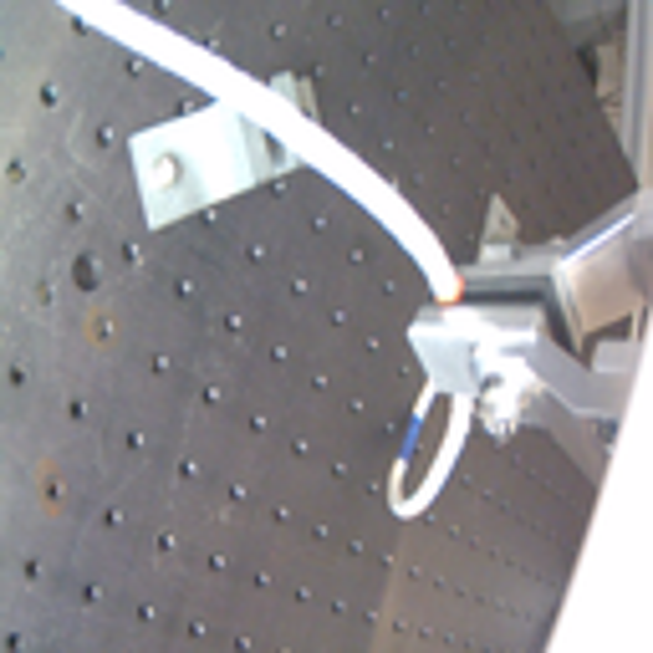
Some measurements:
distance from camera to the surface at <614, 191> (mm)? That's 443 millimetres.
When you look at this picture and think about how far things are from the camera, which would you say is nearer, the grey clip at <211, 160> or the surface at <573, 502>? It looks like the grey clip at <211, 160> is nearer.
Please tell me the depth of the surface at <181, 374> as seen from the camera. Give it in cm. I'd estimate 21.0 centimetres.
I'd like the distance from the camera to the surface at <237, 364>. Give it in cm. I'd say 22.5 centimetres.
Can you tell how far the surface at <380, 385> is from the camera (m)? Maybe 0.273 metres.
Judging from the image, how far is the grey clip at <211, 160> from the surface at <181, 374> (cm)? Straight line: 6.7 centimetres.
